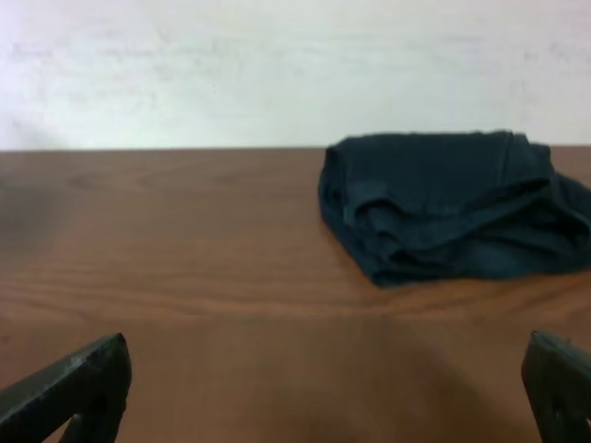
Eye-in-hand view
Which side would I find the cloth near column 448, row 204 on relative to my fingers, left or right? right
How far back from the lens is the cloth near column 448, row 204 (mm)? 395
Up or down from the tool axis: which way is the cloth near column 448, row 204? down
